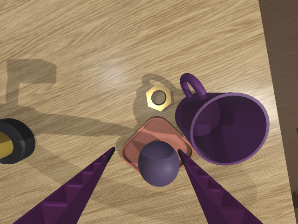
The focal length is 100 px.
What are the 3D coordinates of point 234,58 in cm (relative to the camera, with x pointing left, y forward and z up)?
(-14.1, 17.0, 8.8)

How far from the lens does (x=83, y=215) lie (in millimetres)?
242

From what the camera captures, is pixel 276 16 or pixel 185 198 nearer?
pixel 185 198

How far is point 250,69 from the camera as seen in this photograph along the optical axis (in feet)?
0.565

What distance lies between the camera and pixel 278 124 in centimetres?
18.7

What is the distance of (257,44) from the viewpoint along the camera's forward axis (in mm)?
165

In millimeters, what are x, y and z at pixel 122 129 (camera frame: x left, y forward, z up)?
(51, 200, -35)

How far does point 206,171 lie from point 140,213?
0.580ft

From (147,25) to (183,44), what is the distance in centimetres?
6.5

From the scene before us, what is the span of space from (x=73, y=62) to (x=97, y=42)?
5.5 cm

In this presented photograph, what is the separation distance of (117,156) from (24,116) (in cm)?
19.8

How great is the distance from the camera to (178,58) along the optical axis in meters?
0.173

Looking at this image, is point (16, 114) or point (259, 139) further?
point (16, 114)

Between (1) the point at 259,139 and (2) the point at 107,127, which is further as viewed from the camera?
(2) the point at 107,127

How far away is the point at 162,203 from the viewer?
8.97 inches

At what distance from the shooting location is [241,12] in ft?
0.519

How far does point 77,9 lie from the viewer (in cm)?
16.6

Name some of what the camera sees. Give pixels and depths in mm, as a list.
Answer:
- nut (167, 97): 166 mm
- tray (152, 133): 196 mm
- ball (158, 163): 138 mm
- mug (221, 123): 179 mm
